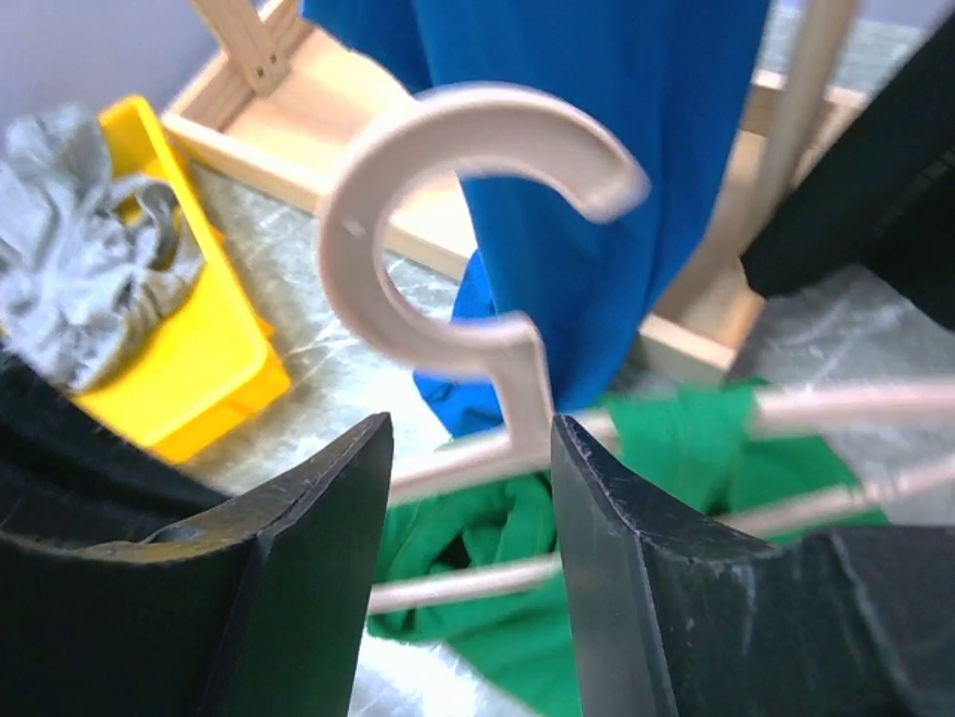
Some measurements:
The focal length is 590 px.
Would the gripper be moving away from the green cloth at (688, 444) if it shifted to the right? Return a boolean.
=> false
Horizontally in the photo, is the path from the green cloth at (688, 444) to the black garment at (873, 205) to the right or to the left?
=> right
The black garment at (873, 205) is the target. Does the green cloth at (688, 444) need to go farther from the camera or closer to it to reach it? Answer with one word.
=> farther
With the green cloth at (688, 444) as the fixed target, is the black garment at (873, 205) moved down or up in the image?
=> down
